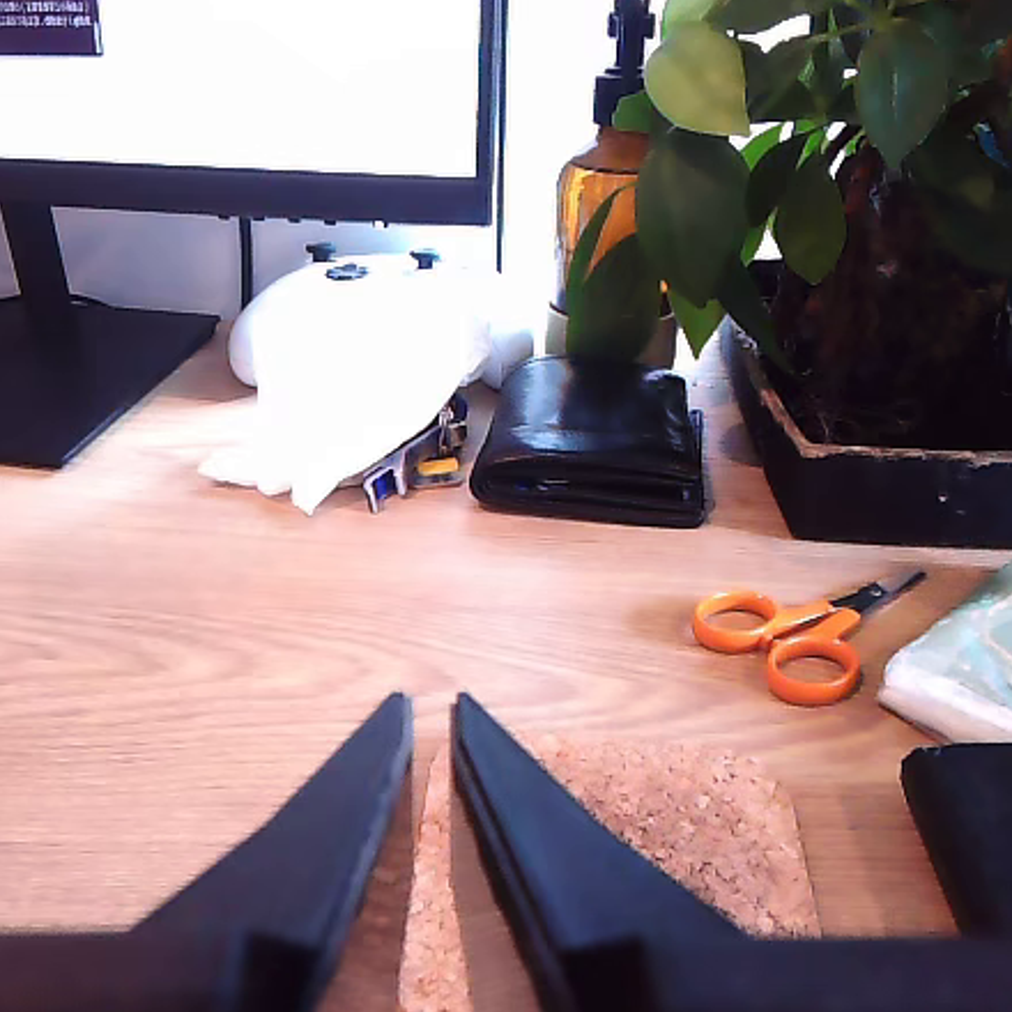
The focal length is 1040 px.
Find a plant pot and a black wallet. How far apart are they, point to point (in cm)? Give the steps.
Plant pot: pixel (842, 493), depth ≈ 39.0 cm
Black wallet: pixel (592, 440), depth ≈ 42.9 cm
Gap across the image ≈ 8.9 cm
Depth gap = 42.9 - 39.0 = 3.9 cm
Straight-line distance = √(gap across the image² + depth gap²) = √(8.9² + 3.9²) = 9.7 cm
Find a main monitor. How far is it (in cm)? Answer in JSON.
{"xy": [286, 83], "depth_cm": 39.9}
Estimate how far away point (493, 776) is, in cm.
10.5
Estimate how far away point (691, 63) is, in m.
0.359
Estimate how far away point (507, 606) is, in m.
0.374
